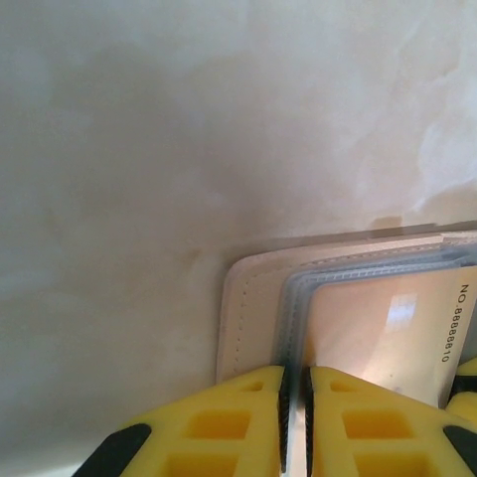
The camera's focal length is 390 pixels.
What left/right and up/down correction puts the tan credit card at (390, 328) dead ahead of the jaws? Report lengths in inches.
0.9 inches right, 0.4 inches up
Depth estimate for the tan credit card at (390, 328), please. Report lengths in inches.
Approximately 3.8 inches
